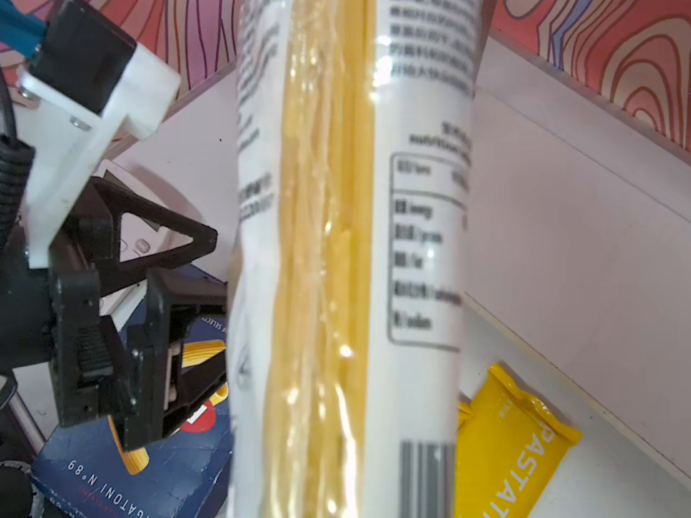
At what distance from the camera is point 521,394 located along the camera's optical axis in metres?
0.392

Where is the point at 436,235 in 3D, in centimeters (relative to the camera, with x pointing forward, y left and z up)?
(6.5, -1.4, 0.3)

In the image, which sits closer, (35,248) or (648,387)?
(35,248)

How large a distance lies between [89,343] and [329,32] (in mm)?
155

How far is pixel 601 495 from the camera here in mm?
379

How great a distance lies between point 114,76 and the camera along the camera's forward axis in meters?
0.157

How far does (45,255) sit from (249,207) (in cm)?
13.3

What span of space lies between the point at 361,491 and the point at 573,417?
1.392 feet

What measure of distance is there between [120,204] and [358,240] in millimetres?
217

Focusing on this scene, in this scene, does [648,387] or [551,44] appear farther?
[551,44]

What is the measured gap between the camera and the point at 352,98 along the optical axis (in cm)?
7.0

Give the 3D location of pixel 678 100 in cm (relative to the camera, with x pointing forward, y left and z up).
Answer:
(51.8, -40.3, 18.0)

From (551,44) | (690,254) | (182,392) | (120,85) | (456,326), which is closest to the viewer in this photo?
(456,326)

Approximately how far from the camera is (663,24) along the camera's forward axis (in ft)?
1.584

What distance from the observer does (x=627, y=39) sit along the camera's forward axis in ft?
1.693

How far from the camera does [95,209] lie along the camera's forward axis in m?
0.197

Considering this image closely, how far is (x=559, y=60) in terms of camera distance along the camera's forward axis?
23.17 inches

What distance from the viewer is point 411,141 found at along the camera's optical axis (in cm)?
6.7

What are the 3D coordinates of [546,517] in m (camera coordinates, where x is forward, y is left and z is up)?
(0.372, -0.174, -0.211)

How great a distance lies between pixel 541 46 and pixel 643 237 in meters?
0.326

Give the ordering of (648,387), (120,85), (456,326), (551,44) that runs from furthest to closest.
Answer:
1. (551,44)
2. (648,387)
3. (120,85)
4. (456,326)

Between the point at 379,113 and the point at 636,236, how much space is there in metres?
0.429

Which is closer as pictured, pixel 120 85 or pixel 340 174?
pixel 340 174
